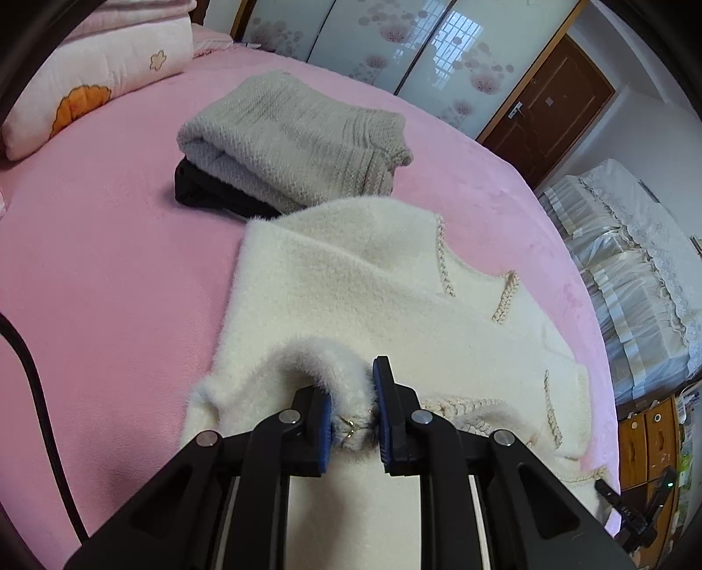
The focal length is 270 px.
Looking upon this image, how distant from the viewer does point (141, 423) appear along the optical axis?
0.379 feet

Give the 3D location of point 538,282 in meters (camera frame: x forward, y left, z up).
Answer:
(0.438, -0.374, 0.026)

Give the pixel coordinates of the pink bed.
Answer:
(110, 263)

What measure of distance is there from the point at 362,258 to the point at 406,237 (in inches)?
2.28

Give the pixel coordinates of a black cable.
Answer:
(40,395)

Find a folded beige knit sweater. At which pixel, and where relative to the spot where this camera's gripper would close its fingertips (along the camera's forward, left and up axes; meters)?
(299, 140), offset (0.109, 0.051, 0.193)

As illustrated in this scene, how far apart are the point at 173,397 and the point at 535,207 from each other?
1178 mm

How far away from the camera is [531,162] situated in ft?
6.824

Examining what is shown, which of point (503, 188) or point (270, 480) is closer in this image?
point (270, 480)

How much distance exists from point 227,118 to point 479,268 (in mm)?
371

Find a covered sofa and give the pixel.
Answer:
(636, 263)

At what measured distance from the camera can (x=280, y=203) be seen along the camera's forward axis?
0.805ft

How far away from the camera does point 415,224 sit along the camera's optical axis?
0.874 ft

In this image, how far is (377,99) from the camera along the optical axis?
807mm

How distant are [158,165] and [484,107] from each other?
6.903 feet

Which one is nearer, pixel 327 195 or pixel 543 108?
pixel 327 195

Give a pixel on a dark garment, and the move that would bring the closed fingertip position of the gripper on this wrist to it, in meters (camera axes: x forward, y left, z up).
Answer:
[206,193], offset (0.096, 0.141, 0.136)

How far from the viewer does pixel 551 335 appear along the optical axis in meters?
0.336

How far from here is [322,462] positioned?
2.55 inches

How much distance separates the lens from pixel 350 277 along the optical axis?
0.723ft

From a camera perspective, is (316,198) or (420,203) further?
(420,203)

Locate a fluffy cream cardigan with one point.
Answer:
(351, 290)

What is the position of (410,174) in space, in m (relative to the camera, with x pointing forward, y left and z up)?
(0.460, -0.115, 0.227)
